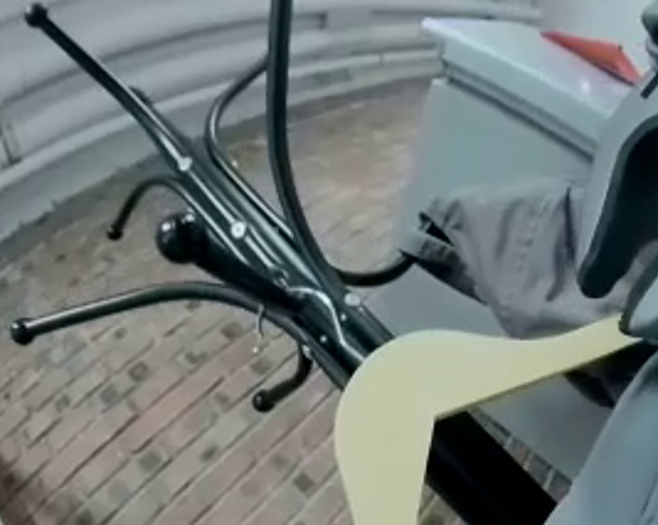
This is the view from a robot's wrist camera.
<question>Estimate the camera's range to the spot at pixel <597, 393>.
[A] 0.812 metres
[B] 0.392 metres
[C] 0.189 metres</question>
<answer>[C]</answer>
<question>Please report the distance between the lens and the spot at pixel <526, 422>.
[A] 0.196 metres
[B] 0.114 metres
[C] 0.576 metres
[D] 0.335 metres</question>
<answer>[C]</answer>
<question>Find the depth of the spot at pixel <430, 67>.
[A] 1.223 metres
[B] 2.133 metres</question>
<answer>[B]</answer>
<question>How far away does the spot at pixel <284, 353> sit from the point where this was shot?
[A] 0.798 metres
[B] 0.403 metres</question>
<answer>[A]</answer>
<question>Need depth of the spot at pixel <555, 343> from the camera.
[A] 0.080 metres
[B] 0.165 metres</question>
<answer>[B]</answer>
<question>Find the distance between the spot at pixel <242, 232> and the camera.
[A] 0.283 metres
[B] 0.399 metres</question>
<answer>[A]</answer>
<question>I need the actual distance from the spot at pixel <526, 422> to the spot at pixel <242, 232>, not the on-screen one.
[A] 0.426 metres
[B] 0.302 metres
[C] 0.602 metres</question>
<answer>[C]</answer>
